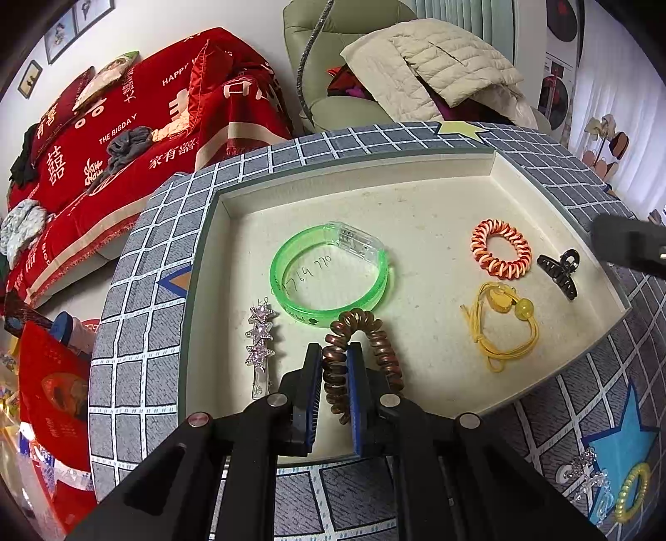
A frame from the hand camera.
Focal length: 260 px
Q: Checking: how far is pixel 432,327 from my camera right now (centimetres)? A rough figure will do.
A: About 14 cm
Q: Where along the depth axis is pixel 202,125, counting from the camera (centimetres)? A rough figure will do.
A: About 61 cm
Q: What's the z-distance of pixel 167,119 from the camera (centimetres)? A rough figure will do.
A: About 90 cm
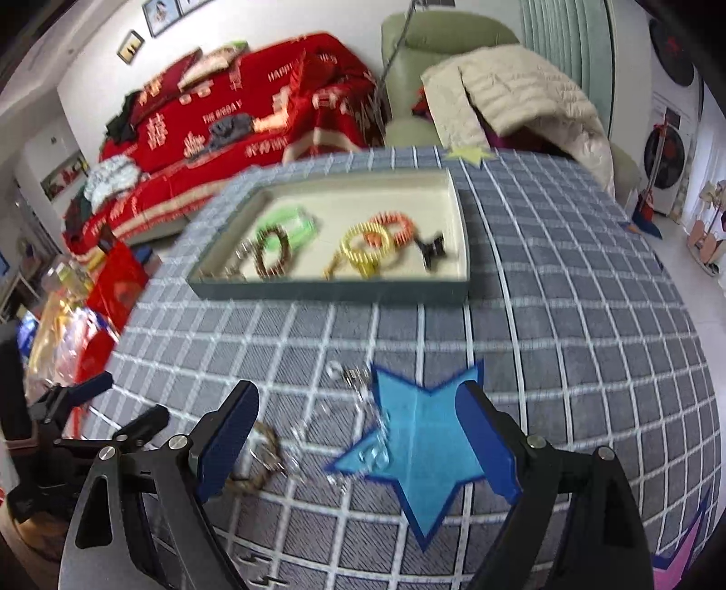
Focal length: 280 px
Q: Checking: how far is pixel 421,249 from my camera right now (centimetres)? A rough figure will do.
A: About 27 cm
Q: Where along the depth axis is pixel 394,482, counting from the camera (centimetres)? A rough figure will do.
A: About 15 cm
Q: What's the z-distance of pixel 243,102 from the camera (centimetres)? A rough figure will do.
A: About 123 cm
